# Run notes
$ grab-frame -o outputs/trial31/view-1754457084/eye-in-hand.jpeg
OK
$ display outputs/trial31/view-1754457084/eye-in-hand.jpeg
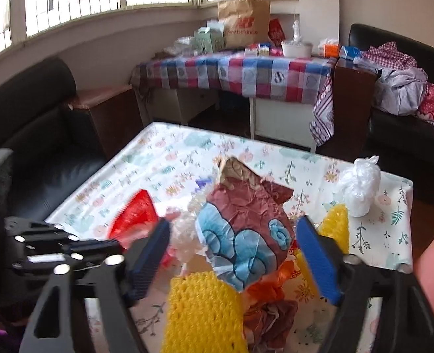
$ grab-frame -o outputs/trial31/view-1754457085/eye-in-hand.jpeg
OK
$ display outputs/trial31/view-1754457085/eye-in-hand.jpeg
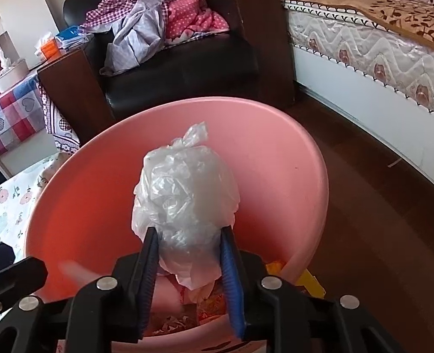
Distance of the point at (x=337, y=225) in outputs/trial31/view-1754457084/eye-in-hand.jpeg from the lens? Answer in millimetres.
136
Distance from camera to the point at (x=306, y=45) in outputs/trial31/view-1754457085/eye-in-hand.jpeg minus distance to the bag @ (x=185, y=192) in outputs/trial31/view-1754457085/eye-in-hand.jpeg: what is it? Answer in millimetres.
768
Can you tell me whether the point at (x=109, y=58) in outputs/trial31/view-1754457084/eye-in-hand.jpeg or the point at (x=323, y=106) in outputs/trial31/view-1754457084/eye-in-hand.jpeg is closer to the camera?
point at (x=323, y=106) in outputs/trial31/view-1754457084/eye-in-hand.jpeg
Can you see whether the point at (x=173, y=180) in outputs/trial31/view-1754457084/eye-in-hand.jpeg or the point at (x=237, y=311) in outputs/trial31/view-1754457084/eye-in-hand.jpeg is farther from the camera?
point at (x=173, y=180) in outputs/trial31/view-1754457084/eye-in-hand.jpeg
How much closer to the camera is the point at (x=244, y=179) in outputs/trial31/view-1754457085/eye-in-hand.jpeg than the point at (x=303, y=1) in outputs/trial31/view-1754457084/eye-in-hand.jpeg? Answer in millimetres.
611
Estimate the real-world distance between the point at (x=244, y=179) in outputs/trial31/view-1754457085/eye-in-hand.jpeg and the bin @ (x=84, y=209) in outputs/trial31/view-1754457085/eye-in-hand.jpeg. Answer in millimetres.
164
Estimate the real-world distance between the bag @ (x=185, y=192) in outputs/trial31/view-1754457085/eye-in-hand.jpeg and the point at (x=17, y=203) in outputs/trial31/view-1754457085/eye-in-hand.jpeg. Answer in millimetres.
285
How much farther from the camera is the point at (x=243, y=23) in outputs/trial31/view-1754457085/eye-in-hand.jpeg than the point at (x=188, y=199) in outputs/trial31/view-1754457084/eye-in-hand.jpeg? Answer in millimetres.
572
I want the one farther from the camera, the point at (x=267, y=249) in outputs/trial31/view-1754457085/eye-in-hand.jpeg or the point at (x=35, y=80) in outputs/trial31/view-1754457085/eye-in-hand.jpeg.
point at (x=35, y=80) in outputs/trial31/view-1754457085/eye-in-hand.jpeg
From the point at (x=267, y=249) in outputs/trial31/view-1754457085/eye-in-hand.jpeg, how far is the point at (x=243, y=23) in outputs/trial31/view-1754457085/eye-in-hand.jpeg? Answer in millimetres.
828
